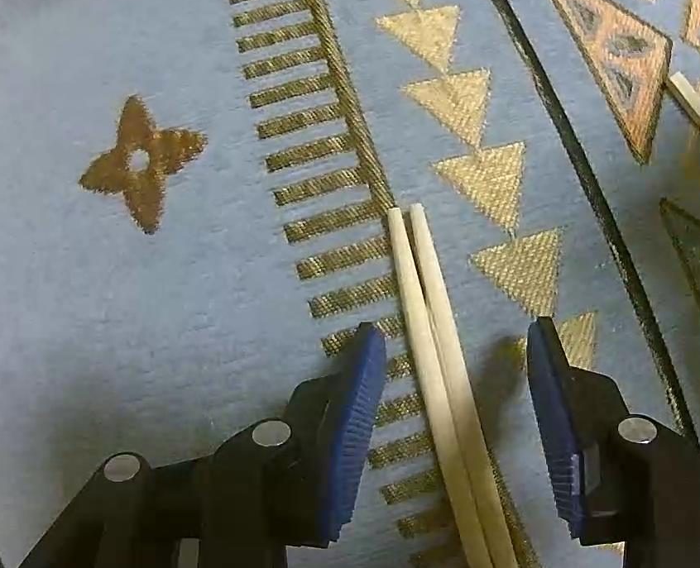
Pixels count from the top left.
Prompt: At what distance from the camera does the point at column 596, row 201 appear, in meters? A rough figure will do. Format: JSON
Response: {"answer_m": 0.14}

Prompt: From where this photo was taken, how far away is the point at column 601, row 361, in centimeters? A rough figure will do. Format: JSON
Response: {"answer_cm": 13}

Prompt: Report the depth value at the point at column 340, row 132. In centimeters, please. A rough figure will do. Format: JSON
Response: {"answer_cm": 14}

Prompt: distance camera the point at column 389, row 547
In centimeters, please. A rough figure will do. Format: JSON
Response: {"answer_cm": 13}

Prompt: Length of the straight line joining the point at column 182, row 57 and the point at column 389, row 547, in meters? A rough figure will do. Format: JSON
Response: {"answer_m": 0.16}

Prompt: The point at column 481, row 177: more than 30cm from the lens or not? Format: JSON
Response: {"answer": false}

